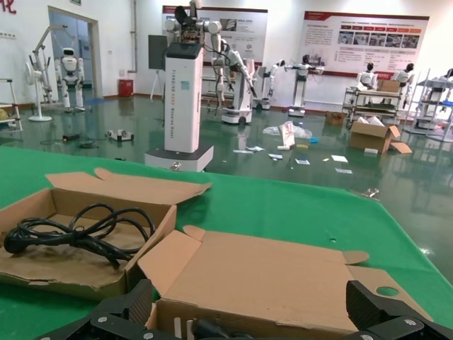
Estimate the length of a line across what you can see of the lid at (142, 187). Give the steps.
True size ~ 30.5 cm
Opposite edges: (48, 175), (195, 195)
Apparent size = sqrt((195 - 48)**2 + (195 - 175)**2) = 148 px
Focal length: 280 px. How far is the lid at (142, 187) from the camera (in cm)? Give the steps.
Depth = focal length * true size / apparent size = 280 * 30.5 / 148 = 57.7 cm
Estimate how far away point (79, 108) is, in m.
5.430
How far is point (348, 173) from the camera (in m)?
3.251
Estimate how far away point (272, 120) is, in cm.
611.1
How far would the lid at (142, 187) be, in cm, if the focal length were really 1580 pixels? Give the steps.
Depth = focal length * true size / apparent size = 1580 * 30.5 / 148 = 325.6 cm
